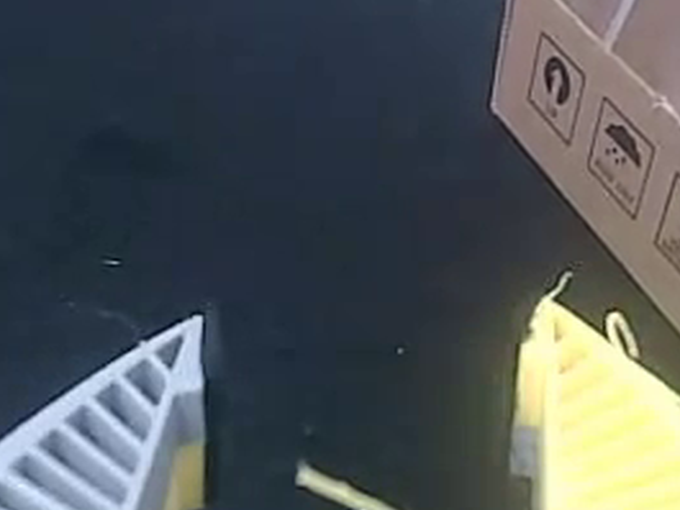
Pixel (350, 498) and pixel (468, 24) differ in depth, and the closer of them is pixel (350, 498).
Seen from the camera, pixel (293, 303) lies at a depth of 11 inches.
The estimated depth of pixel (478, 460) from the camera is 10 inches.
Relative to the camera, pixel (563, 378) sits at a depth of 5 inches.
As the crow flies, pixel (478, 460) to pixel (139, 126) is 6 inches.
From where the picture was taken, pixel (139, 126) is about 13 inches away.
